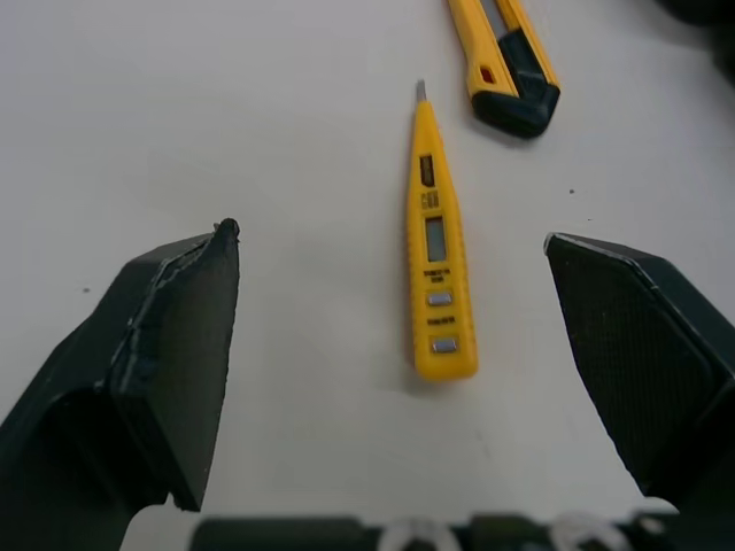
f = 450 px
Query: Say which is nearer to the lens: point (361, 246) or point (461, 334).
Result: point (461, 334)
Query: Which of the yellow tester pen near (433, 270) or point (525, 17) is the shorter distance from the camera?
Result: yellow tester pen near (433, 270)
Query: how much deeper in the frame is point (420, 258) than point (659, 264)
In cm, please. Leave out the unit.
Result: 8.8
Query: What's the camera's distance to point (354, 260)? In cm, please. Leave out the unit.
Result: 16.5
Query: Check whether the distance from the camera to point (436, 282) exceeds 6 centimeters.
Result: Yes
